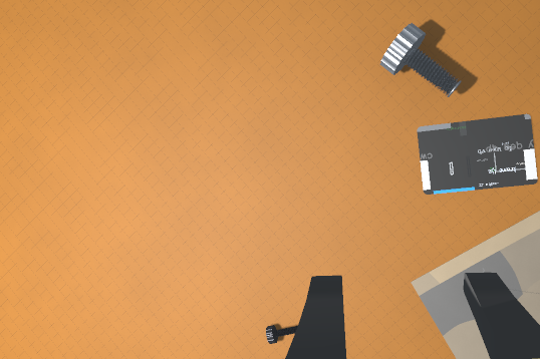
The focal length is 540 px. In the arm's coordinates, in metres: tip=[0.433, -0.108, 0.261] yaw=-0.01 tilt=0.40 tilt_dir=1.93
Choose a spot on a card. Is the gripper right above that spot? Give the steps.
Card: pixel (477, 154)
Spot straight below the gripper: (409, 204)
Error right in the picture ≈ 0.053 m
Error up in the picture ≈ 0.039 m
Picture right, in the arm's axes = (cos(yaw), sin(yaw)) = (cos(-0.01), sin(-0.01)) = (1.000, -0.010)
Picture up, in the arm's axes = (-sin(yaw), cos(yaw)) = (0.010, 1.000)
Move = error right × picture right + error up × picture up = 0.053 × (1.000, -0.010) + 0.039 × (0.010, 1.000) = (0.053, 0.038) m
Goal = tip + move = (0.433, -0.108) + (0.053, 0.038) = (0.486, -0.070) m
Length of the move = √(0.053² + 0.038²) = 0.065 m
Lined up (within 0.02 m)? 0.065 ≥ 0.02, so no
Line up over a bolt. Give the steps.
Bolt: pixel (417, 60)
Spot straight below the gripper: (409, 204)
Error right in the picture ≈ 0.008 m
Error up in the picture ≈ 0.109 m
Picture right, in the arm's axes = (cos(yaw), sin(yaw)) = (cos(-0.01), sin(-0.01)) = (1.000, -0.010)
Picture up, in the arm's axes = (-sin(yaw), cos(yaw)) = (0.010, 1.000)
Move = error right × picture right + error up × picture up = 0.008 × (1.000, -0.010) + 0.109 × (0.010, 1.000) = (0.009, 0.109) m
Goal = tip + move = (0.433, -0.108) + (0.009, 0.109) = (0.442, 0.001) m
Length of the move = √(0.009² + 0.109²) = 0.109 m
Lined up to begin with (within 0.02 m)? 0.109 ≥ 0.02, so no
